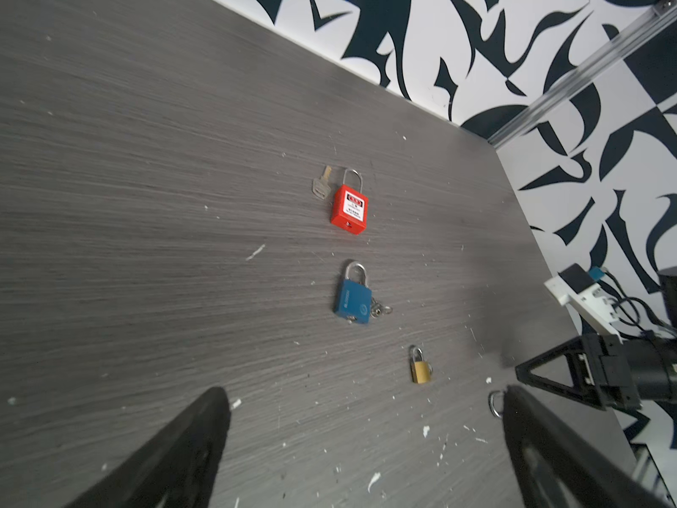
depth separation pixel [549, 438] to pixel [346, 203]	263 millimetres
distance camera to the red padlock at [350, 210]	332 millimetres
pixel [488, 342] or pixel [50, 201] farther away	pixel [488, 342]
